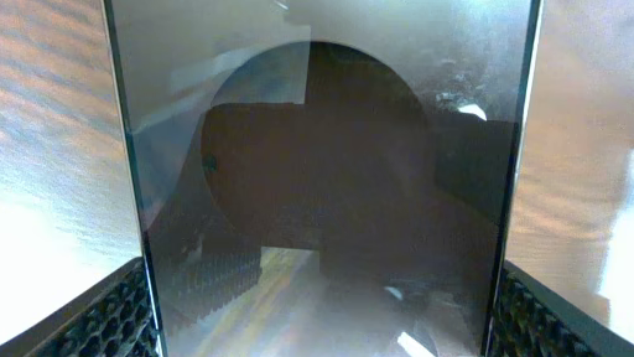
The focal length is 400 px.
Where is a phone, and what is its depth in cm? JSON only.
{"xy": [322, 35], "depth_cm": 7.6}
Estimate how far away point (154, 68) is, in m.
0.079
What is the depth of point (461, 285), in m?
0.091
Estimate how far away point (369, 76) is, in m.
0.078
